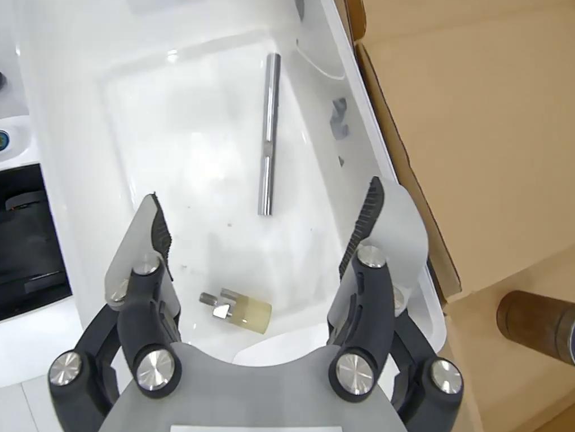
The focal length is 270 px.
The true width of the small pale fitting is 23 mm.
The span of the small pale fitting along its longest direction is 61 mm.
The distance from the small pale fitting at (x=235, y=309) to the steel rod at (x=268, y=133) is 152 mm.
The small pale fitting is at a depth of 216 mm.
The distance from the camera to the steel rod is 246 mm.
